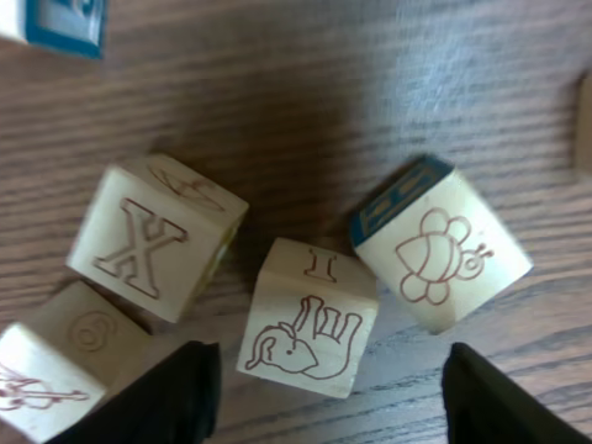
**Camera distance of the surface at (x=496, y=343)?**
Approximately 12.9 cm.

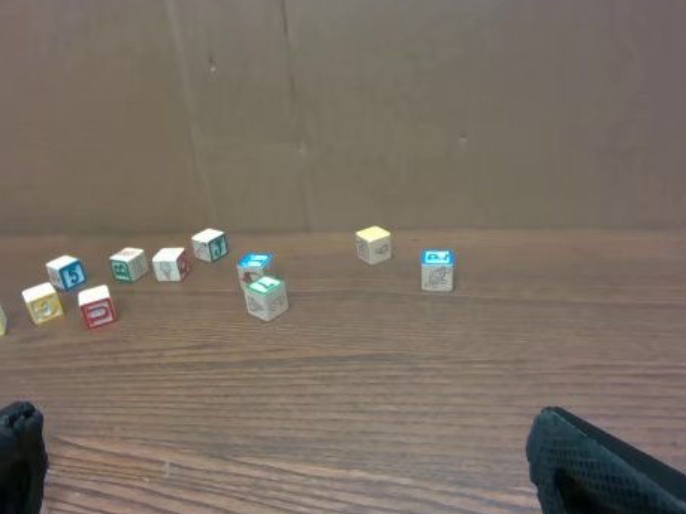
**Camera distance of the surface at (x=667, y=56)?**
Approximately 50.3 cm.

